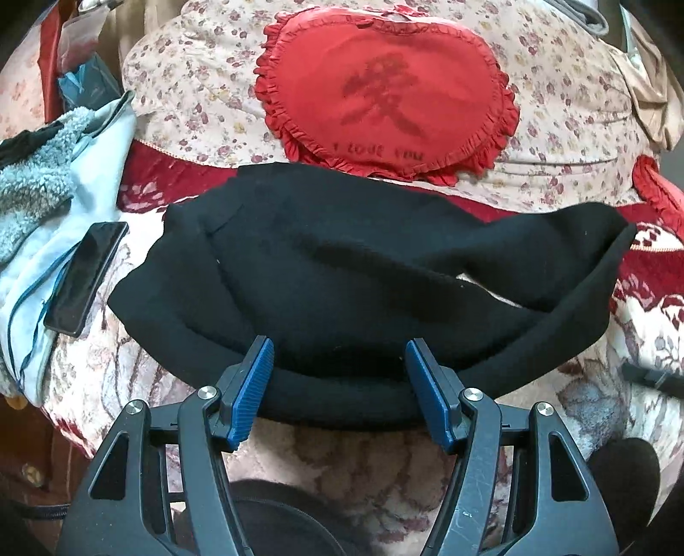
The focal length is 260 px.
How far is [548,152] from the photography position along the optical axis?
36.8cm

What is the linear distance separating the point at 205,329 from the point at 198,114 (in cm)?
52.7

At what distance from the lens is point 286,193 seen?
23.9 centimetres

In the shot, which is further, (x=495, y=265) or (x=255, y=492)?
(x=495, y=265)

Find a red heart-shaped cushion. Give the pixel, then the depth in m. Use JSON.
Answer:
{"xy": [385, 97], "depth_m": 0.301}

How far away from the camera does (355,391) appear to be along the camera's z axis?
118mm

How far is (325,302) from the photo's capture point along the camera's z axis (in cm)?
15.4

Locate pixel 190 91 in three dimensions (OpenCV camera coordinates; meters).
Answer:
(-0.334, -0.421, 0.405)

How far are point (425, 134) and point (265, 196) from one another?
0.847 ft

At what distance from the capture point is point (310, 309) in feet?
0.490

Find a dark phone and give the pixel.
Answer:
(86,279)

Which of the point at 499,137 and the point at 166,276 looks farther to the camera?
the point at 499,137

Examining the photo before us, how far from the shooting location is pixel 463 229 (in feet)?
0.721

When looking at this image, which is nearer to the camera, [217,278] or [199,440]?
[199,440]

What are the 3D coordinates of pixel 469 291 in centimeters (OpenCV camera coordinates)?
(8.1, 0.7, 15.0)

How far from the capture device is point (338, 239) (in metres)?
0.179

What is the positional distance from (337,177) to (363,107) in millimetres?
147

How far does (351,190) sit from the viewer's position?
251mm

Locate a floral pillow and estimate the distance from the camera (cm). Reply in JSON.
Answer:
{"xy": [192, 86], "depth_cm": 40.0}

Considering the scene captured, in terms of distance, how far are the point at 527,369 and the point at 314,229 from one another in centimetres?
17.1
